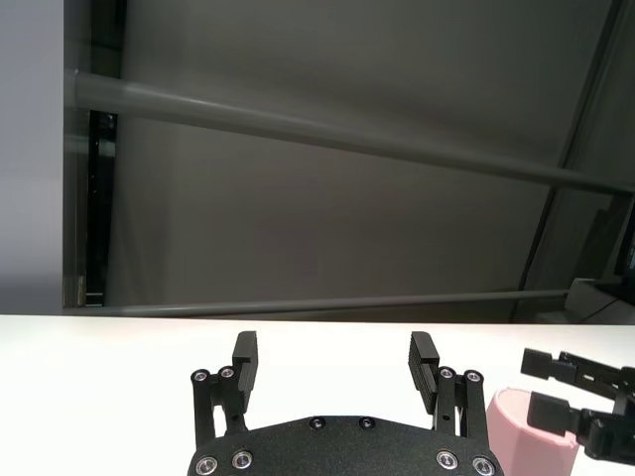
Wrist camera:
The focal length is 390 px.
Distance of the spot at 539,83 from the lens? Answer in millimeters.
Roughly 1096 mm from the viewpoint.
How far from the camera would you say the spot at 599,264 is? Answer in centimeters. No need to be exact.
123 cm from the camera.
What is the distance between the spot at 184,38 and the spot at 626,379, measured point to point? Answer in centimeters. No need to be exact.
It's about 83 cm.
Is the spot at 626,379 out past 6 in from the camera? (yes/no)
yes
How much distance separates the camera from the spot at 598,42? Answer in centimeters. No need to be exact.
The depth is 113 cm.
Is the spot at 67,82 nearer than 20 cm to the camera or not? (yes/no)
no
